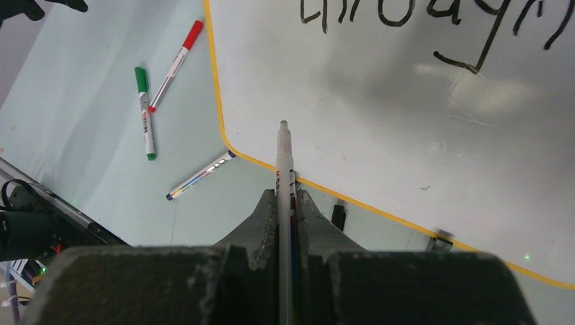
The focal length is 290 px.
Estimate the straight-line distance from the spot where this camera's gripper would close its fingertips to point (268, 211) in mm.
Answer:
40

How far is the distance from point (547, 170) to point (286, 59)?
19.3 cm

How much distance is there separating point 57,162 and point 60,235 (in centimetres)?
11.6

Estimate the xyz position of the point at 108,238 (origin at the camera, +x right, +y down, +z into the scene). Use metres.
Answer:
(-0.244, 0.101, 0.390)

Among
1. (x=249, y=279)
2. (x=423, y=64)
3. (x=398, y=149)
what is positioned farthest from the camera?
(x=398, y=149)

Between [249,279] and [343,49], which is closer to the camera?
[249,279]

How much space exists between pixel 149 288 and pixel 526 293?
32.9 cm

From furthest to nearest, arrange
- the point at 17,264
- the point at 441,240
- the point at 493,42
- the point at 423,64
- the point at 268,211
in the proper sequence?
the point at 17,264 > the point at 441,240 > the point at 423,64 > the point at 493,42 > the point at 268,211

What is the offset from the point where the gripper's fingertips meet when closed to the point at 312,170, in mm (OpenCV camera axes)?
(22, -11, 137)

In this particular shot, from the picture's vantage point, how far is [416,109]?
20.2 cm

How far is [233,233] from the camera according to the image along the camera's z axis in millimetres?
91

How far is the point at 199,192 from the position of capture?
0.360 m

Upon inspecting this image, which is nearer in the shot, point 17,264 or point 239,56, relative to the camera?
point 239,56

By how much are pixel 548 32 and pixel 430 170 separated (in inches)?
4.25

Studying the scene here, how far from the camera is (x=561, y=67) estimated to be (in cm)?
15.3

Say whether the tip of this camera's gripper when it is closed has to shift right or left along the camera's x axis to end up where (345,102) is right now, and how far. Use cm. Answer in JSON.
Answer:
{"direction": "right", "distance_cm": 4.4}

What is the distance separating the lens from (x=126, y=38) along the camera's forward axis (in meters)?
0.444

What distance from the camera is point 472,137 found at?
19.5 centimetres

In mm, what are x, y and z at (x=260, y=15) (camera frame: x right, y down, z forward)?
(-22, -111, 217)

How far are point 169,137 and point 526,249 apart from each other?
395mm

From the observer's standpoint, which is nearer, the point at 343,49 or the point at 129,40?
the point at 343,49

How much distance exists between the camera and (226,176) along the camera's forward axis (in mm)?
353

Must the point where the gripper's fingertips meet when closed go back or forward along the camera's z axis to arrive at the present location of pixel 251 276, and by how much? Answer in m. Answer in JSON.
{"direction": "back", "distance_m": 0.104}

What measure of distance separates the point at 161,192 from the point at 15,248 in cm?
18.7

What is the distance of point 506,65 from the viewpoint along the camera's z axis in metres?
0.163

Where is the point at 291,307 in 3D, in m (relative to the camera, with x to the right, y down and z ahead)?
(0.001, 0.044, 0.090)

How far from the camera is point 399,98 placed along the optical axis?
0.204m
